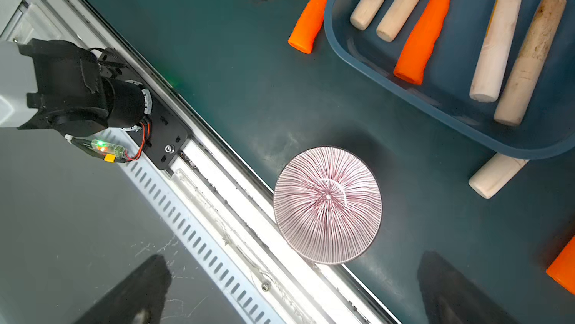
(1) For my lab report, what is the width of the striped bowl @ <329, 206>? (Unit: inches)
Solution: 4
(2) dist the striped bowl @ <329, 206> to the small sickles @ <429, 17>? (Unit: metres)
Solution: 0.23
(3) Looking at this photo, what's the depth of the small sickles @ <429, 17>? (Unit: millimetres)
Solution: 287
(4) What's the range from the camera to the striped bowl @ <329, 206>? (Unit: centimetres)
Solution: 30
